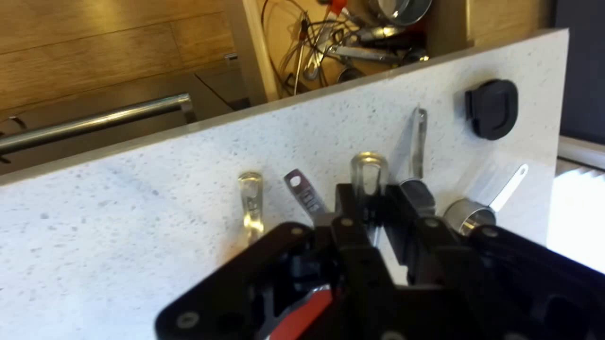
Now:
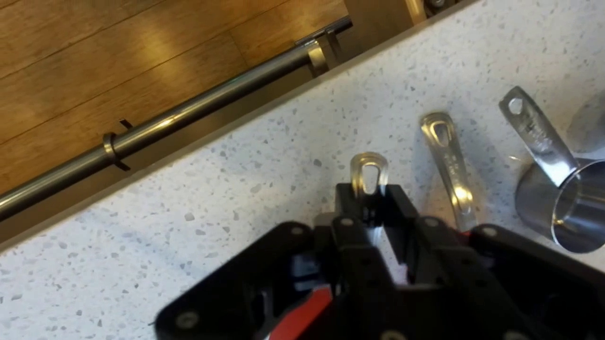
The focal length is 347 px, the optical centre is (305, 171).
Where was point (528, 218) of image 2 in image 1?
hidden
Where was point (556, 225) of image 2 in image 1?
hidden
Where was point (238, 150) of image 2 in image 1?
[92, 175]
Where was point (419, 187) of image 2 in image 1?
[234, 221]
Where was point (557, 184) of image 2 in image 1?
hidden
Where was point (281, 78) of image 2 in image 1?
[156, 117]
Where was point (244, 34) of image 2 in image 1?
[183, 29]
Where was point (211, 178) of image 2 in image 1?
[66, 192]
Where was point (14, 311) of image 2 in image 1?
out of view
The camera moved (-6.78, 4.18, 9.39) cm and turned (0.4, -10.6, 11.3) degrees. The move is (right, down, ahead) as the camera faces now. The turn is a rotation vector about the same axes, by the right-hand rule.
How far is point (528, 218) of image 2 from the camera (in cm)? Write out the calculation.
Same point in image 1: hidden, so can't triangulate
Depth by eye ~ 23.5 cm
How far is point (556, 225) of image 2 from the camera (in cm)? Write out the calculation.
Same point in image 1: hidden, so can't triangulate
Depth by eye ~ 23.3 cm
